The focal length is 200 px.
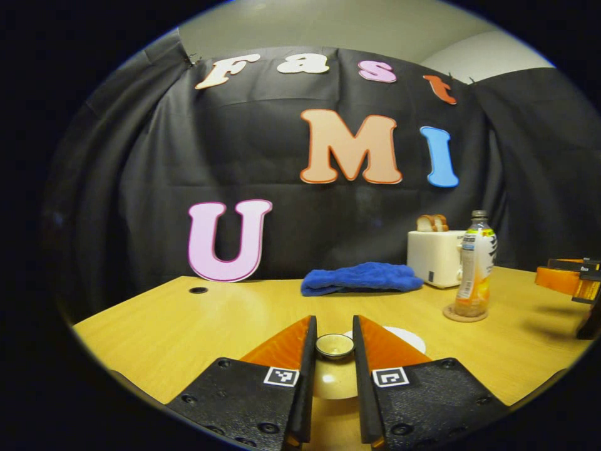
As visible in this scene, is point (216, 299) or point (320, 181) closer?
point (216, 299)

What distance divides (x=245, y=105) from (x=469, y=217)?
3.901 ft

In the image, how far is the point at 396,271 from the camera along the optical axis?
0.515 metres

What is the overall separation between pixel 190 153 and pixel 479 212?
38.52 inches

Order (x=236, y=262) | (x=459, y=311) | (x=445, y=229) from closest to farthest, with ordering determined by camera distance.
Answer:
(x=459, y=311), (x=445, y=229), (x=236, y=262)

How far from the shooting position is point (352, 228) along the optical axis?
71.9 cm

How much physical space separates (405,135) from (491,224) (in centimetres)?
72.5

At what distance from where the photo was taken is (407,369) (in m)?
0.054

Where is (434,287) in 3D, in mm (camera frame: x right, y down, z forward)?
(365, 201, 439)

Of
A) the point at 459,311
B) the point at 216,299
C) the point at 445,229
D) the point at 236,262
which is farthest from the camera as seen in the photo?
the point at 236,262

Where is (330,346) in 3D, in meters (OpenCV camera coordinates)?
(0.015, 0.087, 0.104)

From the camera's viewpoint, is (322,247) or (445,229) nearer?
(445,229)

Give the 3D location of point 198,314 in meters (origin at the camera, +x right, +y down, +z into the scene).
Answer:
(-0.216, 0.197, 0.331)

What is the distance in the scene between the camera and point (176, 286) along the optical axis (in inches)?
19.86

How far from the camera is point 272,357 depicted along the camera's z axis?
82mm

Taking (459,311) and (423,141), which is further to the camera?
(423,141)

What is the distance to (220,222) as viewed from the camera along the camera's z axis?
716mm

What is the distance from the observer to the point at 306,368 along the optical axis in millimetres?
71

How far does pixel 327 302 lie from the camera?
428 mm

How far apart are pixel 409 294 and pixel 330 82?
1.008 metres

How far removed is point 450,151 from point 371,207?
1.840ft

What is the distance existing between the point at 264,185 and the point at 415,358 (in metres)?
0.719

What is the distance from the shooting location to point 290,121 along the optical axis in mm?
696
